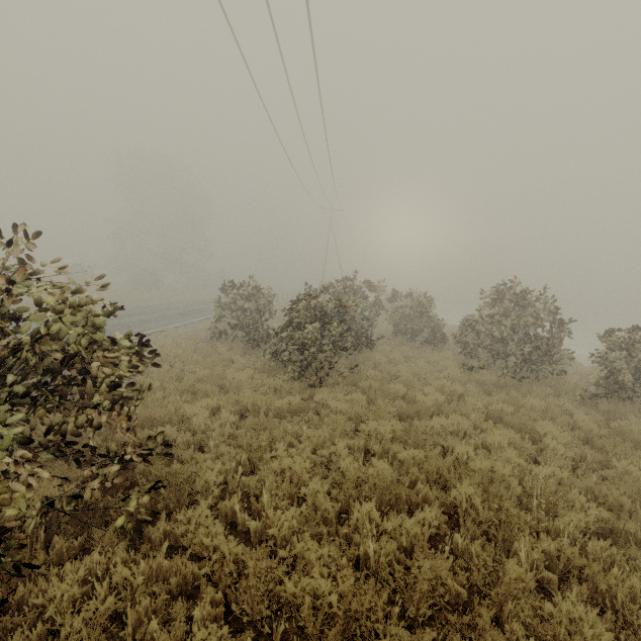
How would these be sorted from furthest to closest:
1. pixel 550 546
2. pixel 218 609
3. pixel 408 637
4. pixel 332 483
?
pixel 332 483 → pixel 550 546 → pixel 218 609 → pixel 408 637

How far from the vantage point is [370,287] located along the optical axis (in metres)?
15.4

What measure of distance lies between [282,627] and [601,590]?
144 inches

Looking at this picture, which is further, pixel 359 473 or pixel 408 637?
pixel 359 473

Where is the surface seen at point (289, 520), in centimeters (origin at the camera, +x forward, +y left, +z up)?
(405, 39, -250)

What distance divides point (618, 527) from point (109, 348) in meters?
7.64

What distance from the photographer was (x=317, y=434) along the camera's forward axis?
640cm

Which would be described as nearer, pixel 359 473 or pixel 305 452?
pixel 359 473

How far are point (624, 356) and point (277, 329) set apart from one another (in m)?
10.2

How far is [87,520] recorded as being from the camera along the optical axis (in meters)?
4.28

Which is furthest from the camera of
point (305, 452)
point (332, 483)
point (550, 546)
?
point (305, 452)

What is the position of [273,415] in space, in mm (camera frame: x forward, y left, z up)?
(7719, 1130, -2263)

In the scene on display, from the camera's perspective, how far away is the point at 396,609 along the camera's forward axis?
129 inches

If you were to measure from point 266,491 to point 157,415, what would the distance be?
314 cm

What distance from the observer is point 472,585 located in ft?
12.9

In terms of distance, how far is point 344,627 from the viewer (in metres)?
3.00

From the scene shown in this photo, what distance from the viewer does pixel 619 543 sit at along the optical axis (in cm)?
465

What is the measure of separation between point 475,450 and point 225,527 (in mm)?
5256

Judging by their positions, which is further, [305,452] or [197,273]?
[197,273]

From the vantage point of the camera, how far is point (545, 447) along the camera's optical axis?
7.16 meters
